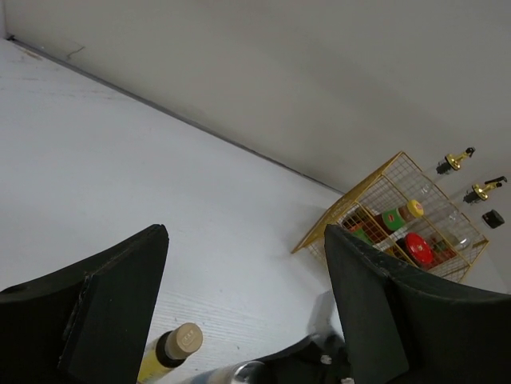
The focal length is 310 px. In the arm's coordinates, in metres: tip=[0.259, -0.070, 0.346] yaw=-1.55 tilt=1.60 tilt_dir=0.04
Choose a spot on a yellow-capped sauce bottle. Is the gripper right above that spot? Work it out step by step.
Yellow-capped sauce bottle: pixel (168, 352)
Going straight down, the gripper lands at: (108, 370)
Error right in the image ~ 0.033 m
Error up in the image ~ -0.003 m
Image right, in the arm's axes = (cos(yaw), sin(yaw)) = (cos(-1.55), sin(-1.55)) = (0.021, -1.000)
Image up, in the arm's axes = (-sin(yaw), cos(yaw)) = (1.000, 0.021)
Move = error right * image right + error up * image up = 0.033 * (0.021, -1.000) + (-0.003) * (1.000, 0.021) = (-0.002, -0.033) m
New position = tip + move = (0.259, -0.070) + (-0.002, -0.033) = (0.257, -0.103) m
Length of the move = sqrt((-0.002)**2 + (-0.033)**2) = 0.033 m
Lined up (within 0.02 m)? 0.033 >= 0.02, so no
